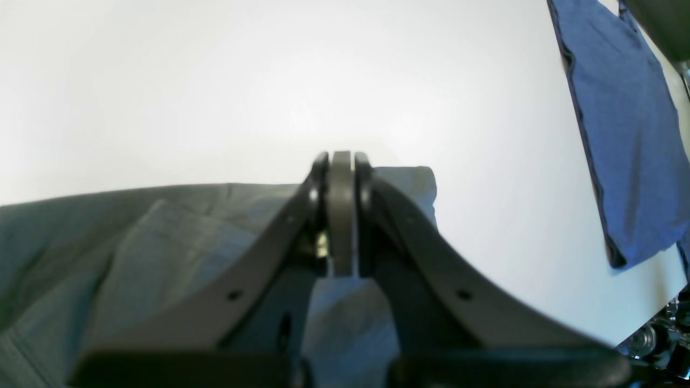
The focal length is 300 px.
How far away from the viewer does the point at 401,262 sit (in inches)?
2.99

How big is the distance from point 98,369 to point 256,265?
1.27 inches

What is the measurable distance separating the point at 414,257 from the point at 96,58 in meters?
0.200

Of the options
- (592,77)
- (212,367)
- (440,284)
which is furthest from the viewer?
(592,77)

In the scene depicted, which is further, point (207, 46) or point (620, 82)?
point (620, 82)

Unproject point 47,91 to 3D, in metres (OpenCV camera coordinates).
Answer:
(-0.152, -0.052, 0.148)

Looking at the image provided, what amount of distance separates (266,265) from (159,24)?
0.190 meters

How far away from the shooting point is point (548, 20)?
1.481ft

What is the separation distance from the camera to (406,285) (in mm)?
75

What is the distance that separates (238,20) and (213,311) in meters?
0.211

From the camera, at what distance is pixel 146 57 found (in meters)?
0.173

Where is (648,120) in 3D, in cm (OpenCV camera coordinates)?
(59.3, -14.4, 56.7)

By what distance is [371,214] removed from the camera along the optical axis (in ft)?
0.299

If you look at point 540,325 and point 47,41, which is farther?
point 47,41

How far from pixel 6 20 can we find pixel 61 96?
4.6 cm

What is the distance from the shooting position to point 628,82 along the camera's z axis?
0.555 m

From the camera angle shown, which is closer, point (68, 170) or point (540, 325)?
point (540, 325)

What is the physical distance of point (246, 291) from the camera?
0.060 meters

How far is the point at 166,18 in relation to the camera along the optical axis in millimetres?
182

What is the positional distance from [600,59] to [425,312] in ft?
2.155

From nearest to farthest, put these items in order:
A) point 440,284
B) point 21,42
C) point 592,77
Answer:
point 440,284
point 21,42
point 592,77

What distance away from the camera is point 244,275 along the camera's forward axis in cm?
6.5

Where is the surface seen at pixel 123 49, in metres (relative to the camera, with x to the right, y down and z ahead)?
(-0.127, -0.083, 0.168)
